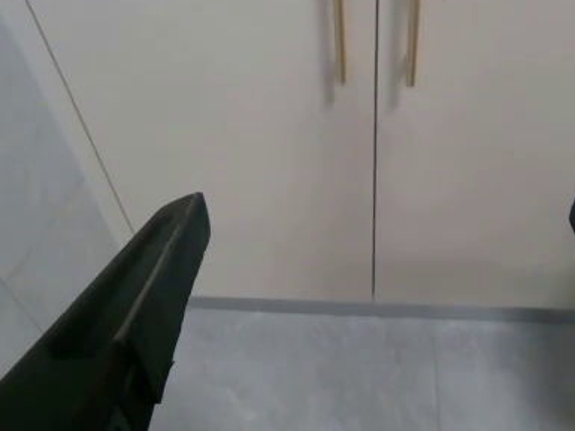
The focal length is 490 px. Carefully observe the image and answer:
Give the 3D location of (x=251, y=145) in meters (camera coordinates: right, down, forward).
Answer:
(-0.047, -0.097, 0.697)

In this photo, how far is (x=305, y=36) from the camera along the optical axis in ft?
1.905

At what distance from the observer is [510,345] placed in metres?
0.897

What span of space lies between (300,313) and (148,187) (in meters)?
0.425

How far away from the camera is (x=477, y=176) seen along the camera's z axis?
2.207 feet

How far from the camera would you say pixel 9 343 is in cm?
64.3

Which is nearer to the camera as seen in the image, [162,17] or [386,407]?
[162,17]

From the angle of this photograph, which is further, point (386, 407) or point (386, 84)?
point (386, 407)

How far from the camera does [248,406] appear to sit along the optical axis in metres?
0.886

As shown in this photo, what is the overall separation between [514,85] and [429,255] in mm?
321

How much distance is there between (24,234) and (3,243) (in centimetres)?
3.5

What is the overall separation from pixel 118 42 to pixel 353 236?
0.428 metres

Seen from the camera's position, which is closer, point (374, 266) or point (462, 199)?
point (462, 199)

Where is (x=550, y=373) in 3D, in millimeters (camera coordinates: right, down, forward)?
(496, 301, 840)

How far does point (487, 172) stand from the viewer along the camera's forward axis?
2.178 ft

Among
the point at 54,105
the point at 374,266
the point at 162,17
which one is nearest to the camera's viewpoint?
the point at 162,17

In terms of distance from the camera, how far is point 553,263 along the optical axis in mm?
766

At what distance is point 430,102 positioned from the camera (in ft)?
1.995

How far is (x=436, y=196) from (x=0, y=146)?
1.877 feet

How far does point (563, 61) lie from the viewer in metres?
0.545

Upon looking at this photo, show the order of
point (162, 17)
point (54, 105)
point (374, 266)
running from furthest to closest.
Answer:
point (374, 266) → point (54, 105) → point (162, 17)

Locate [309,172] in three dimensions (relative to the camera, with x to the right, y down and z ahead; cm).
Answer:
(3.5, -6.2, 71.4)

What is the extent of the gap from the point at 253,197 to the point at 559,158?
0.451 m
